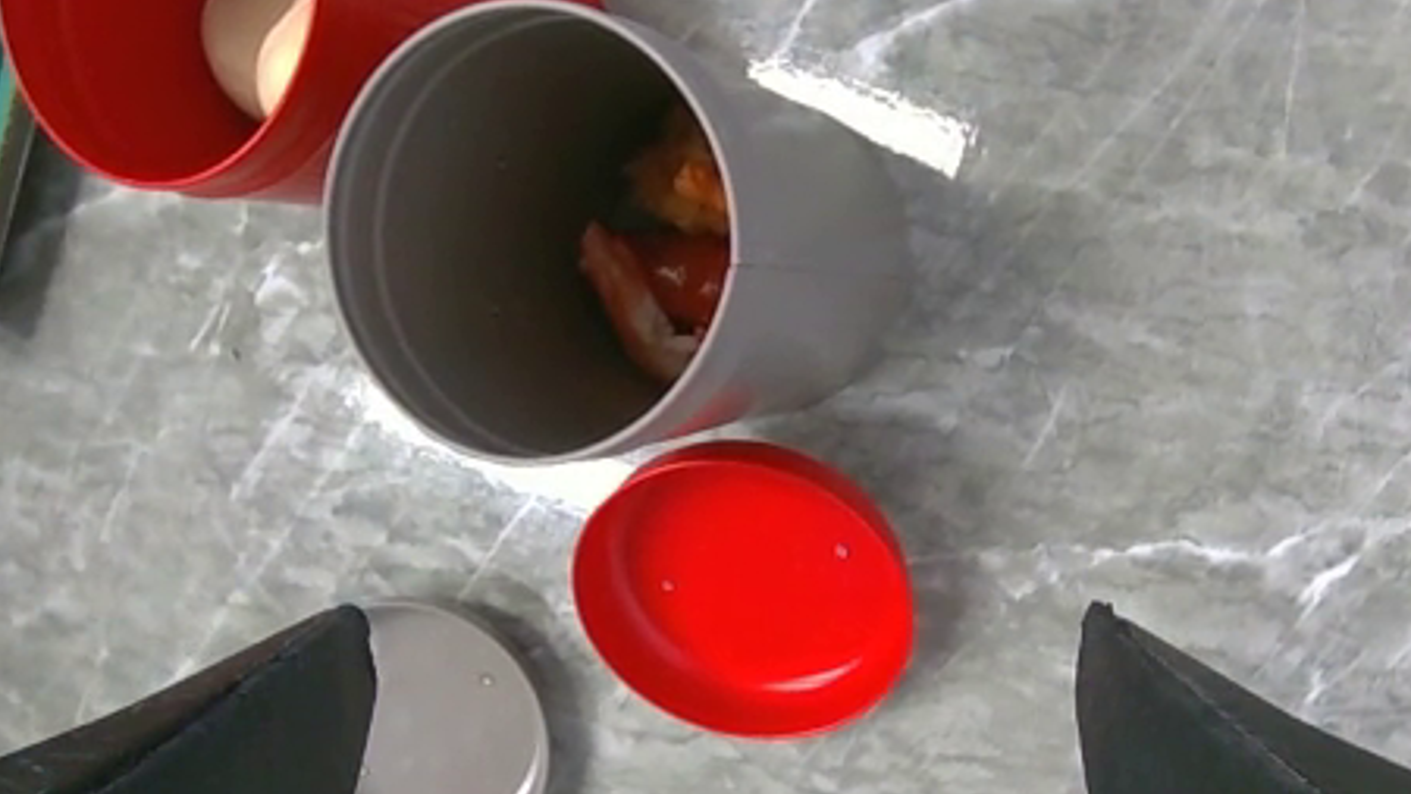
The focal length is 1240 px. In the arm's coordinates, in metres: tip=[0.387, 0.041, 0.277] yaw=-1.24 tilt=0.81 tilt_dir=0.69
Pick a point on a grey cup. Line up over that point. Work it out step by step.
Grey cup: pixel (490, 139)
Spot straight below the gripper: (1039, 439)
Offset right in the image ≈ -0.134 m
Offset up in the image ≈ 0.086 m
Image right, in the arm's axes = (cos(yaw), sin(yaw)) = (cos(-1.24), sin(-1.24)) = (0.325, -0.946)
Image up, in the arm's axes = (-sin(yaw), cos(yaw)) = (0.946, 0.325)
Move = offset right * image right + offset up * image up = -0.134 * (0.325, -0.946) + 0.086 * (0.946, 0.325) = (0.038, 0.155) m
Target = tip + move = (0.387, 0.041) + (0.038, 0.155) = (0.425, 0.196) m
Length of the move = sqrt(0.038^2 + 0.155^2) = 0.160 m
Lined up to begin with (within 0.02 m)? 0.160 >= 0.02, so no
